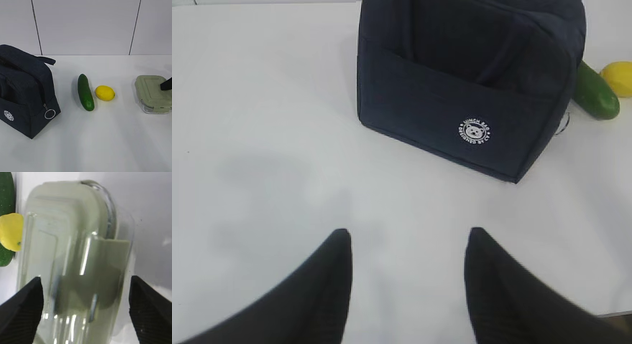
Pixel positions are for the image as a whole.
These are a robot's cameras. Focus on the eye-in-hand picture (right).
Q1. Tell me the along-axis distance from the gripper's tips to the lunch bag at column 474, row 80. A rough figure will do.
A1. approximately 10 inches

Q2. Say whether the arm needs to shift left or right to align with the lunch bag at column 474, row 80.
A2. right

